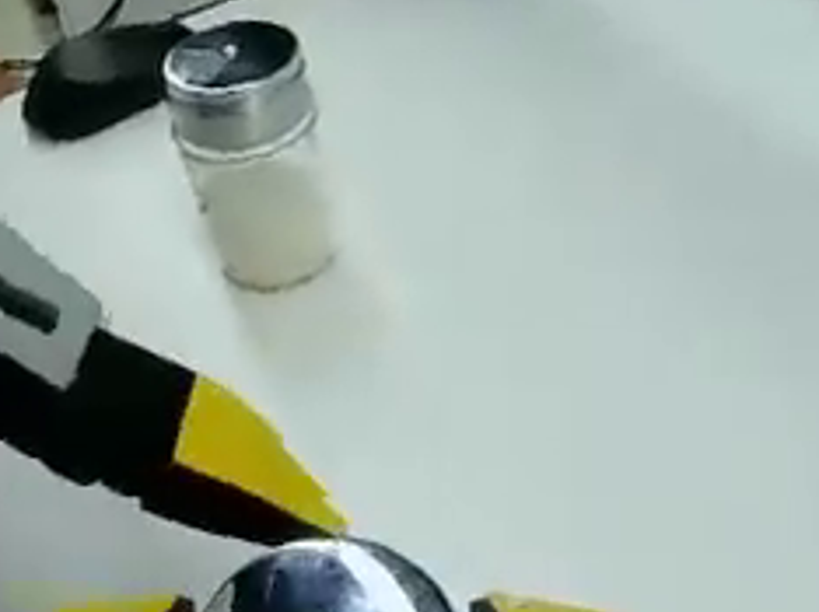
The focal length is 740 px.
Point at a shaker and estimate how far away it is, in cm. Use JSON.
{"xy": [243, 106], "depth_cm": 21.1}
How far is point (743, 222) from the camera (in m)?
0.262
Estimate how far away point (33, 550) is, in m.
0.208
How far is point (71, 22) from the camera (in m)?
1.844
